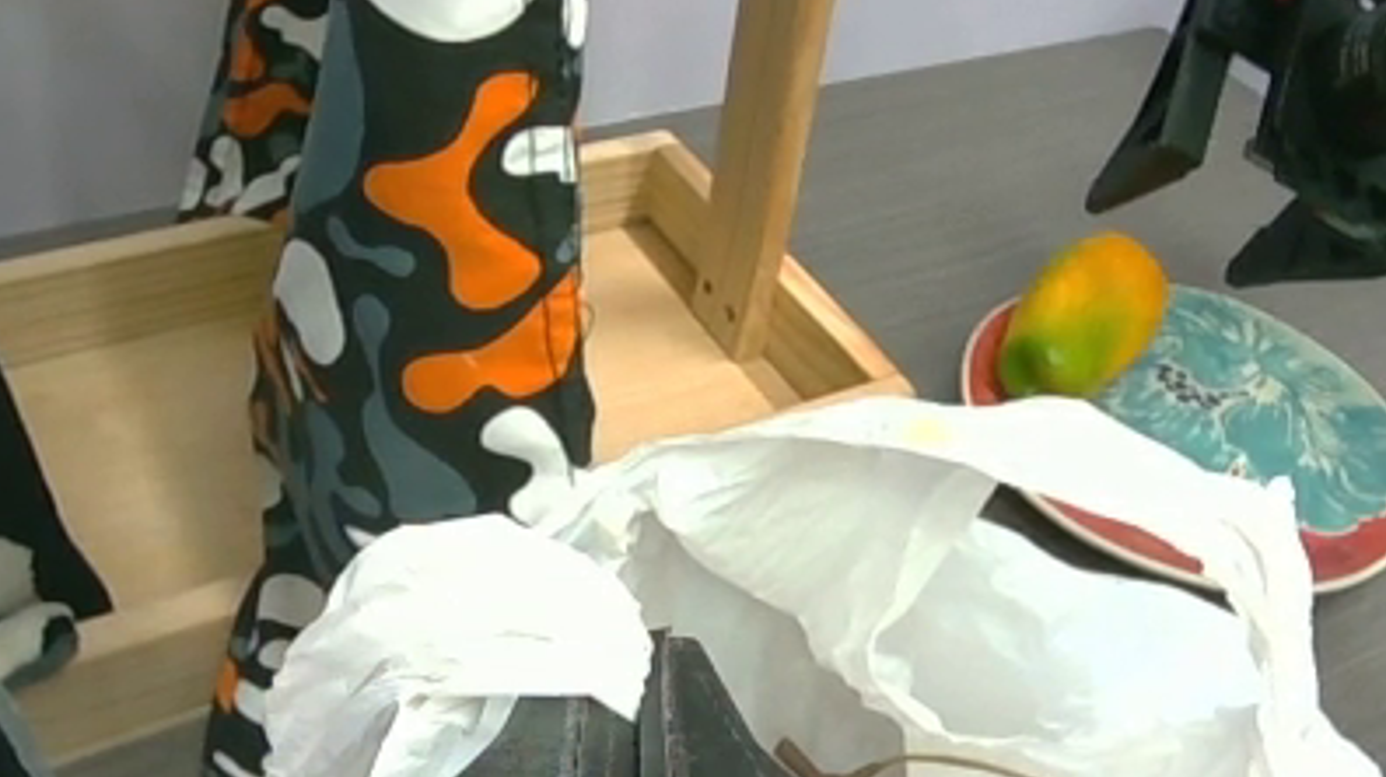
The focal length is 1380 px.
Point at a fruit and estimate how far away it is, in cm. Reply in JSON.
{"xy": [1090, 313], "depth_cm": 62.5}
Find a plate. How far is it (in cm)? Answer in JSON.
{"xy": [1254, 400], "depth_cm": 68.1}
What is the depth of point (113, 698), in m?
0.475
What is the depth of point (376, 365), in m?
0.305
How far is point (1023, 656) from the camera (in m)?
0.361
